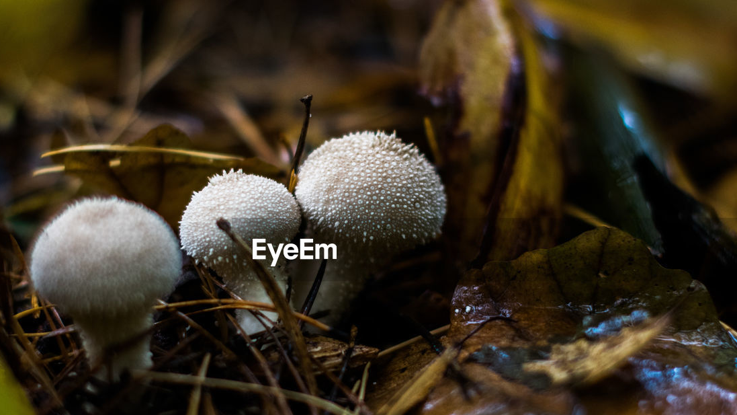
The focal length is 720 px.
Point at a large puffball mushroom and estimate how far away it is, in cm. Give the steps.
Pixel: (365, 208)
Edges: (317, 309), (400, 140)
Size in the image = sqrt((400 - 317)^2 + (309 - 140)^2) = 188 px
True size ≈ 4.0 cm
Distance = focal length * true size / size in the image = 720 * 4.0 / 188 = 15.3 cm
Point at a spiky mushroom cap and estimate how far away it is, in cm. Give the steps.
Pixel: (106, 272)
Edges: (89, 199), (132, 366)
Size in the image = sqrt((132 - 89)^2 + (366 - 199)^2) = 172 px
True size ≈ 3.1 cm
Distance = focal length * true size / size in the image = 720 * 3.1 / 172 = 13.0 cm
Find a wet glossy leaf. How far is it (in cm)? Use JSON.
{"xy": [590, 303], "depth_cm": 14.8}
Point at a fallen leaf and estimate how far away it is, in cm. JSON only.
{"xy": [492, 127], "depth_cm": 18.2}
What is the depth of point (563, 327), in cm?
14.4
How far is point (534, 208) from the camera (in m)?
0.175
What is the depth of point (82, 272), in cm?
12.6
